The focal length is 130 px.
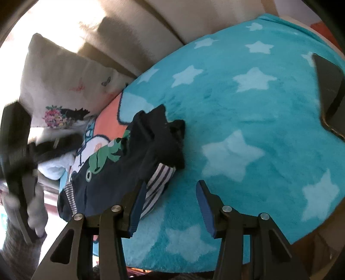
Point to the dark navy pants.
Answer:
(120,172)

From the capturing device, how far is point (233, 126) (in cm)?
13.0

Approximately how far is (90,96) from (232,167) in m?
0.36

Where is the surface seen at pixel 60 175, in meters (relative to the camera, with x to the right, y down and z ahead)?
(-0.541, 0.136, 0.477)

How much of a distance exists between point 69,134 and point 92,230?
1.494 feet

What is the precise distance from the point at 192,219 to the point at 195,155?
0.227 feet

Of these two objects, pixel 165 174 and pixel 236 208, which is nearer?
pixel 236 208

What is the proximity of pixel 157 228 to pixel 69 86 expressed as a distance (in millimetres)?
344

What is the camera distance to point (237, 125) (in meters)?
0.13

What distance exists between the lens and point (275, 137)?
9.8 centimetres

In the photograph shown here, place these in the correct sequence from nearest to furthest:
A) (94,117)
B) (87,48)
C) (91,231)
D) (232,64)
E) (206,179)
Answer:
1. (91,231)
2. (206,179)
3. (232,64)
4. (87,48)
5. (94,117)

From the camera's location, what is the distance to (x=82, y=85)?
24.7cm

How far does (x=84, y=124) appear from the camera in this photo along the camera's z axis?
38.8 cm

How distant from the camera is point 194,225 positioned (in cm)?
11.7

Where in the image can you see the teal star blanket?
(248, 120)

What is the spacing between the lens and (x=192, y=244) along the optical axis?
0.359 feet

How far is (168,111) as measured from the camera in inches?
7.85

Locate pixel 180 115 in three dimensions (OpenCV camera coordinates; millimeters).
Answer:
(15, -44, 180)
